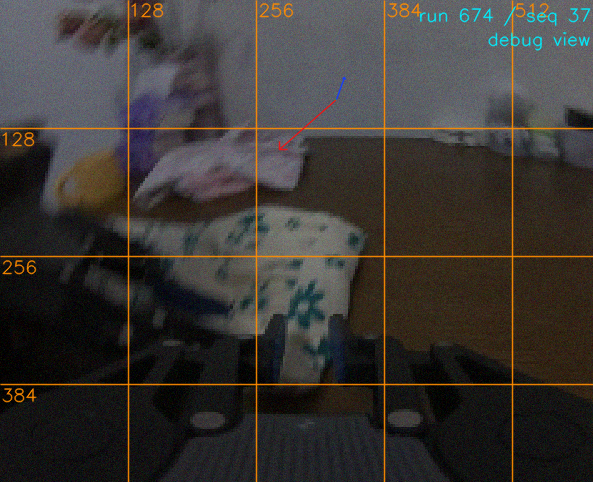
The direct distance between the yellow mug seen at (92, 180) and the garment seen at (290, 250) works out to 461 millimetres.
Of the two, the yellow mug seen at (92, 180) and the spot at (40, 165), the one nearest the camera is the spot at (40, 165).
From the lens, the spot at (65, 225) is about 200 millimetres away.
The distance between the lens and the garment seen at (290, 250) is 245 millimetres.
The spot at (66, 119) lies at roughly 1031 millimetres from the camera.
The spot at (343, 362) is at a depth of 101 millimetres.
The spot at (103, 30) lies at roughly 529 millimetres from the camera.
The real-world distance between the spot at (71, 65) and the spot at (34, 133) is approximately 1119 millimetres.
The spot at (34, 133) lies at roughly 164 millimetres from the camera.
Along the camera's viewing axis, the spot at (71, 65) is 891 millimetres out.
